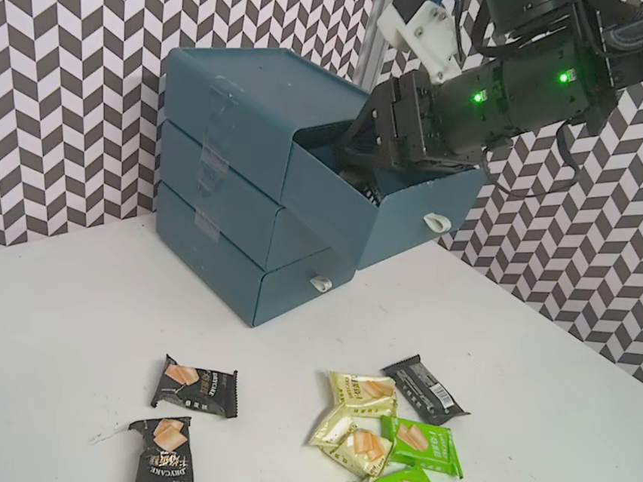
What's your best estimate of how long the drawer at x=234, y=207 is, in meters? No need to be exact. Digits only.
0.20
Give me the range from the camera to the drawer at x=234, y=207. In meters, please. No need to be exact. Digits only.
0.54
